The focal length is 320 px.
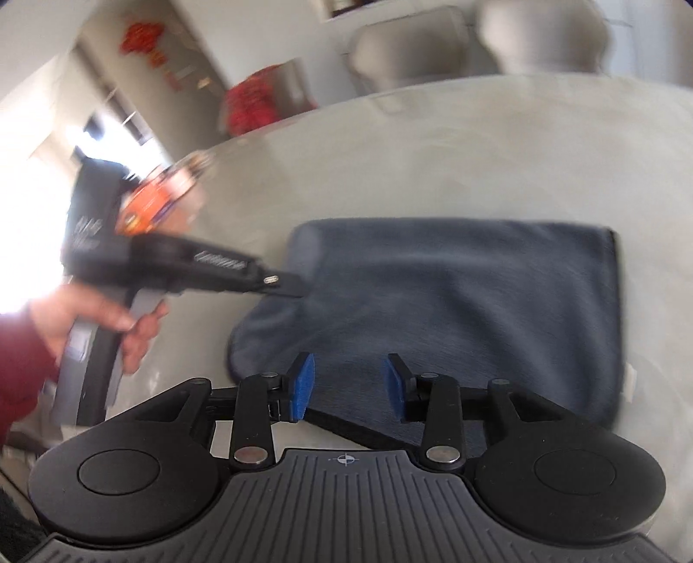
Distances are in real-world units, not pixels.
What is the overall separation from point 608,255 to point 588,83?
1.365 feet

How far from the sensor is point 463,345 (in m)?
0.168

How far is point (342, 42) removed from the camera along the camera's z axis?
1.102 meters

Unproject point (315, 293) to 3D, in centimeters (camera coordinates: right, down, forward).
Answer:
(-2.7, 0.4, 25.7)

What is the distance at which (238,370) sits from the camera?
9.02 inches

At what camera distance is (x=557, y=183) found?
0.796 feet

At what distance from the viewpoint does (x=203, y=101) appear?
245.6 cm

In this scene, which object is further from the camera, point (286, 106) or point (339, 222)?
point (286, 106)

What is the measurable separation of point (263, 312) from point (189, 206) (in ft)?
1.648

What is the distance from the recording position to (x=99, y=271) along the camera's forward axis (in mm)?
149

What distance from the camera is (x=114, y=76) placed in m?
1.770

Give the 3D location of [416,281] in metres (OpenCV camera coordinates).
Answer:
(0.045, -0.004, 0.216)

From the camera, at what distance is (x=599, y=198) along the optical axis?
21.1 cm

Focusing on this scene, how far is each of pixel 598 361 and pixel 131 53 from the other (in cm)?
335.4

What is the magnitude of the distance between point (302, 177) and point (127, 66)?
2895 millimetres

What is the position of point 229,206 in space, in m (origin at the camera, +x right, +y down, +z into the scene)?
(-0.200, -0.136, 0.510)

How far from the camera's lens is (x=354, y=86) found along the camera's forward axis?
1.284 m

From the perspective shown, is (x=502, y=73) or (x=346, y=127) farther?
(x=502, y=73)

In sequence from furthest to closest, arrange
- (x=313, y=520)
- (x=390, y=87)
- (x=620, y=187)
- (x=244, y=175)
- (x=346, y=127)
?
(x=390, y=87)
(x=244, y=175)
(x=346, y=127)
(x=620, y=187)
(x=313, y=520)

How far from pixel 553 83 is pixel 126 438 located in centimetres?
60.6

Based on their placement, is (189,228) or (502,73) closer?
(189,228)

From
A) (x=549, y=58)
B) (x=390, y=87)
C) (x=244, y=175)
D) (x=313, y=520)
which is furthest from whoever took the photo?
(x=390, y=87)

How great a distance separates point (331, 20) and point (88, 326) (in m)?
1.443
